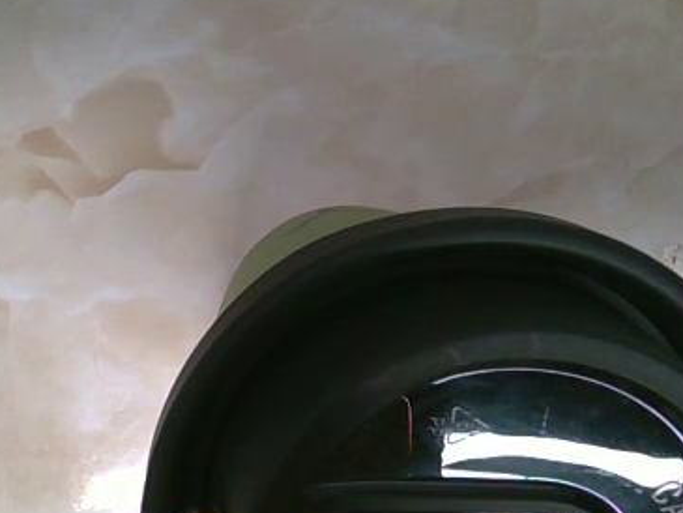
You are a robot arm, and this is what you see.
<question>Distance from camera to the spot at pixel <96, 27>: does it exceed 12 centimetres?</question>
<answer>yes</answer>
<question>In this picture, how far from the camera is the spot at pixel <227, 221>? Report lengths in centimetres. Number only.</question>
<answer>19.6</answer>
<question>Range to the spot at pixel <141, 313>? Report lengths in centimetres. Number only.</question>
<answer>19.7</answer>
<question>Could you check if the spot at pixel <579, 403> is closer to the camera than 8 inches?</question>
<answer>yes</answer>
